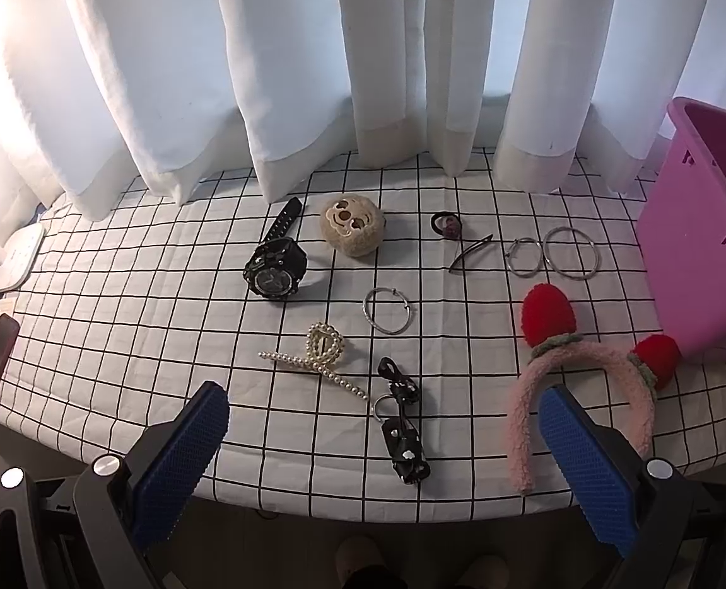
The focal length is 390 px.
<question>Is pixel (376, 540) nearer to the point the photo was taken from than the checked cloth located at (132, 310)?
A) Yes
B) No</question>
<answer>B)</answer>
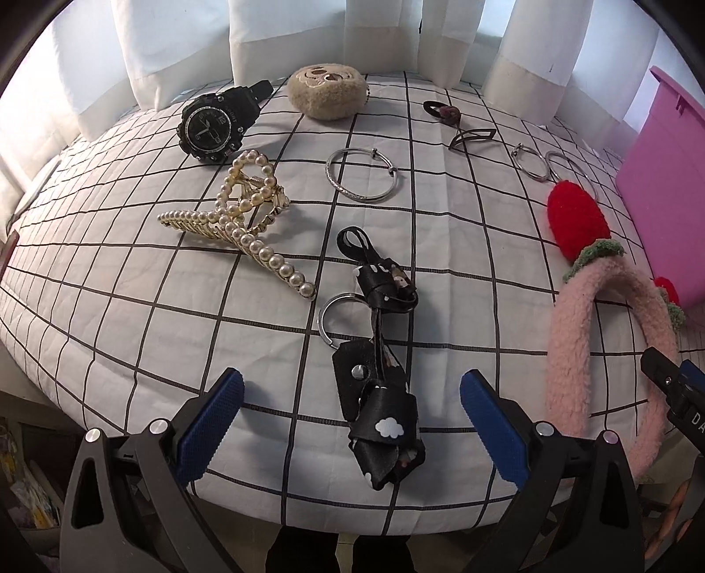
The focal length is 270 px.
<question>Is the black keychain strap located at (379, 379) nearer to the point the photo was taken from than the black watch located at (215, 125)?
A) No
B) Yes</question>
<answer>B)</answer>
